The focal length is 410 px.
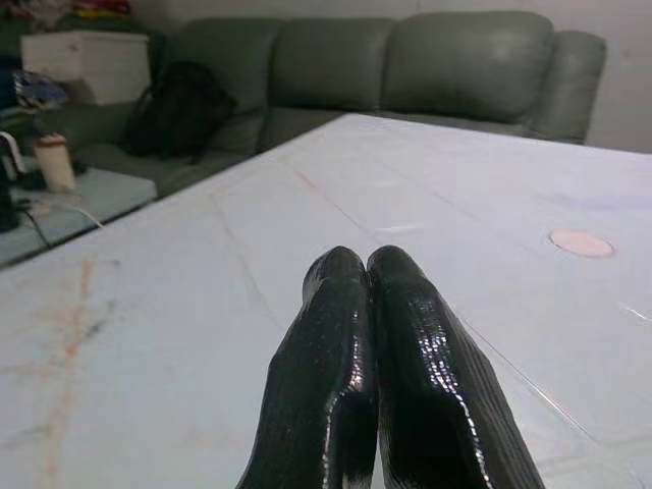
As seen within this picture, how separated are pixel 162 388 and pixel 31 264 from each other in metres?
0.184

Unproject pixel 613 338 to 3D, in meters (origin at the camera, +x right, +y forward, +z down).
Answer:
(0.177, 0.256, 0.061)

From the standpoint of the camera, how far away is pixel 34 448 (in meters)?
0.188

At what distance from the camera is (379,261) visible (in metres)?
0.091

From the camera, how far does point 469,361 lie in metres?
0.063

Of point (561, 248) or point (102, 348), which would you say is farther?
point (561, 248)

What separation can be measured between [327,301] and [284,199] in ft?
1.253

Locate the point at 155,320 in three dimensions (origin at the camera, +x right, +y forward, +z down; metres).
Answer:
(-0.109, 0.265, 0.051)

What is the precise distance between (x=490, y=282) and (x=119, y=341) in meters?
0.256

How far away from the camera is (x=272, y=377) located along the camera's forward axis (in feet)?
0.208

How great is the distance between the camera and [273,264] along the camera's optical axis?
1.076ft

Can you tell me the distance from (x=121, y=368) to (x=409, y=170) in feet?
1.345

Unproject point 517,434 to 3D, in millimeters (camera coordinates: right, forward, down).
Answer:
(28, 62, 29)

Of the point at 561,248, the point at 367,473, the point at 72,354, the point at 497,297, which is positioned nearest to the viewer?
the point at 367,473

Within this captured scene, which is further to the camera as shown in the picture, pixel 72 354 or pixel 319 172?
pixel 319 172

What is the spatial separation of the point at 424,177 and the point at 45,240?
959 mm

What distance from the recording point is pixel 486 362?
69 millimetres

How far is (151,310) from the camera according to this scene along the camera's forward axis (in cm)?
27.4

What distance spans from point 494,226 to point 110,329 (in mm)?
331

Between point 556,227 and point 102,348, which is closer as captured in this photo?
point 102,348

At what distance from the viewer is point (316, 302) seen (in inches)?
2.82

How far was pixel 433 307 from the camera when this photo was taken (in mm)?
69

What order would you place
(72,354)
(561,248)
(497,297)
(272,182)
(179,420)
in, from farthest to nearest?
(272,182)
(561,248)
(497,297)
(72,354)
(179,420)
